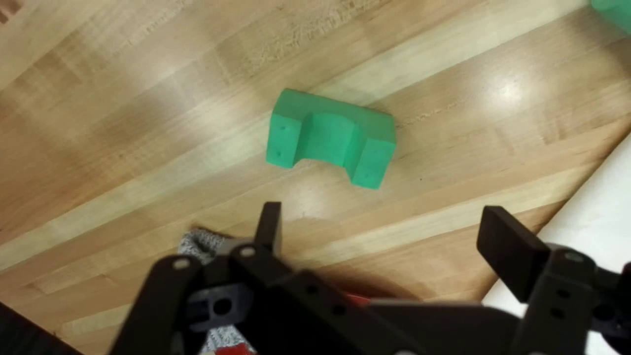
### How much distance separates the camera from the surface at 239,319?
Looks like 0.114 m.

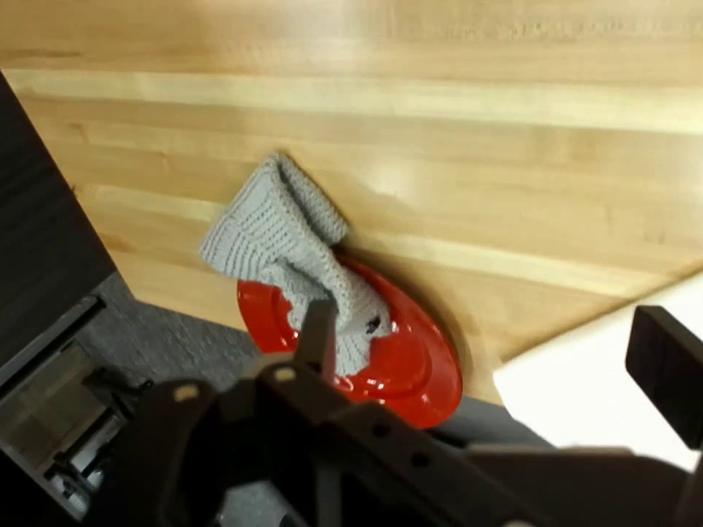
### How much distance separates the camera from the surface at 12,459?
Looks like 2.712 m.

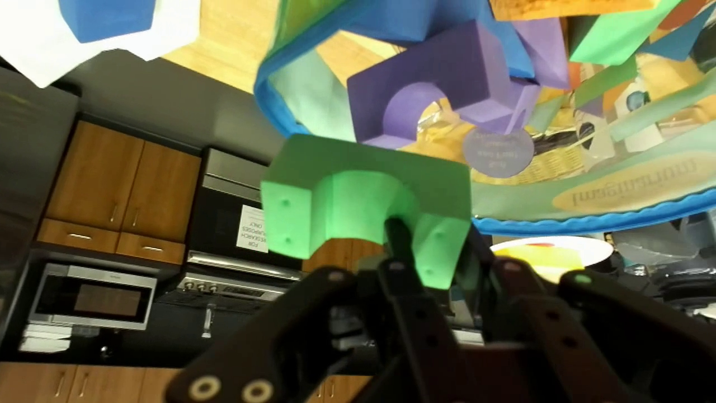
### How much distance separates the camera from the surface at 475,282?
Looks like 0.138 m.

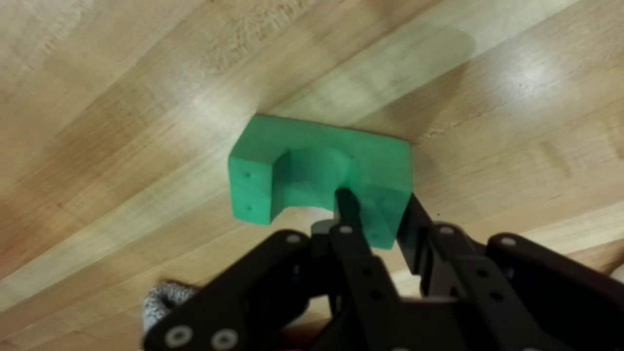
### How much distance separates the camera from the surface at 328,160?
Looks like 0.163 m.

